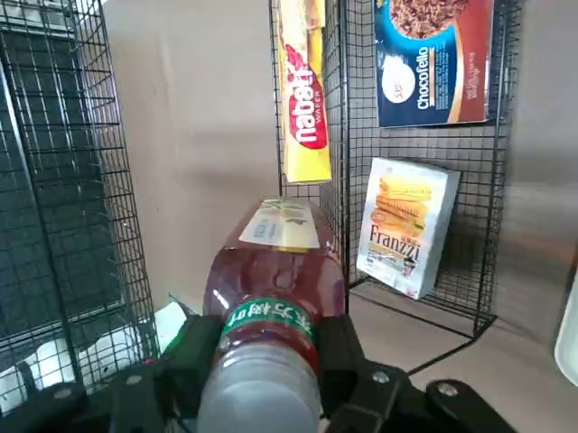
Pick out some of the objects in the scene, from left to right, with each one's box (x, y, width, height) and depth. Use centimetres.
- black wire basket: [269, 0, 253, 337]; 42.9 cm
- yellow wafer package: [277, 0, 54, 183]; 25.9 cm
- white Franzzi biscuit box: [357, 158, 103, 141]; 41.1 cm
- blue cereal box: [374, 0, 119, 127]; 34.1 cm

